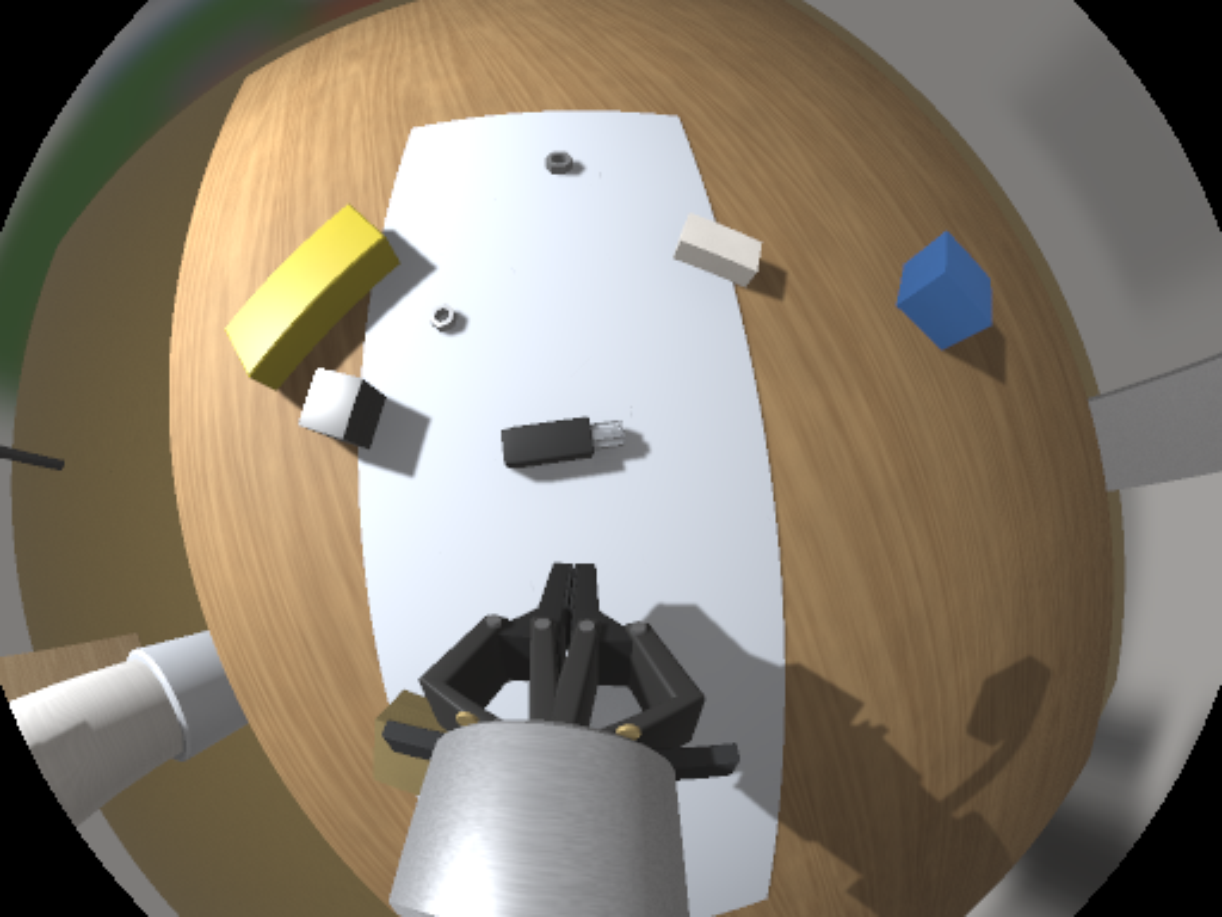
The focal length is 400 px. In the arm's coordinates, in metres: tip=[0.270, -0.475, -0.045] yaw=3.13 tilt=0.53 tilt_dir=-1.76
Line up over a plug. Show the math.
Plug: at (559, 440)
Where the gripper would land: (572, 573)
Error right in the image ≈ -0.009 m
Error up in the image ≈ 0.061 m
Image right, in the arm's axes = (cos(yaw), sin(yaw)) = (cos(3.13), sin(3.13)) = (-1.000, 0.012)
Image up, in the arm's axes = (-sin(yaw), cos(yaw)) = (-0.012, -1.000)
Move = error right × image right + error up × image up = -0.009 × (-1.000, 0.012) + 0.061 × (-0.012, -1.000) = (0.008, -0.061) m
Goal = tip + move = (0.270, -0.475) + (0.008, -0.061) = (0.278, -0.536) m
Distance to move = √(0.008² + (-0.061)²) = 0.062 m
Lined up before moving (within 0.02 m)? 0.062 ≥ 0.02, so no
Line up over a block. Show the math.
Block: at (719, 249)
Where the gripper would land: (572, 573)
Error right in the image ≈ 0.073 m
Error up in the image ≈ 0.175 m
Image right, in the arm's axes = (cos(yaw), sin(yaw)) = (cos(3.13), sin(3.13)) = (-1.000, 0.012)
Image up, in the arm's axes = (-sin(yaw), cos(yaw)) = (-0.012, -1.000)
Move = error right × image right + error up × image up = 0.073 × (-1.000, 0.012) + 0.175 × (-0.012, -1.000) = (-0.075, -0.174) m
Goal = tip + move = (0.270, -0.475) + (-0.075, -0.174) = (0.195, -0.649) m
Distance to move = √((-0.075)² + (-0.174)²) = 0.189 m
Lined up before moving (within 0.02 m)? 0.189 ≥ 0.02, so no
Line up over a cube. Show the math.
Cube: at (342, 407)
Where the gripper would land: (572, 573)
Error right in the image ≈ -0.111 m
Error up in the image ≈ 0.070 m
Image right, in the arm's axes = (cos(yaw), sin(yaw)) = (cos(3.13), sin(3.13)) = (-1.000, 0.012)
Image up, in the arm's axes = (-sin(yaw), cos(yaw)) = (-0.012, -1.000)
Move = error right × image right + error up × image up = -0.111 × (-1.000, 0.012) + 0.070 × (-0.012, -1.000) = (0.110, -0.071) m
Goal = tip + move = (0.270, -0.475) + (0.110, -0.071) = (0.380, -0.546) m
Distance to move = √(0.110² + (-0.071)²) = 0.131 m
Lined up before moving (within 0.02 m)? 0.131 ≥ 0.02, so no
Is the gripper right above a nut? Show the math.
Nut: at (442, 311)
Where the gripper would land: (572, 573)
Error right in the image ≈ -0.077 m
Error up in the image ≈ 0.131 m
Image right, in the arm's axes = (cos(yaw), sin(yaw)) = (cos(3.13), sin(3.13)) = (-1.000, 0.012)
Image up, in the arm's axes = (-sin(yaw), cos(yaw)) = (-0.012, -1.000)
Move = error right × image right + error up × image up = -0.077 × (-1.000, 0.012) + 0.131 × (-0.012, -1.000) = (0.075, -0.132) m
Goal = tip + move = (0.270, -0.475) + (0.075, -0.132) = (0.345, -0.607) m
Distance to move = √(0.075² + (-0.132)²) = 0.152 m
Lined up (within 0.02 m)? 0.152 ≥ 0.02, so no
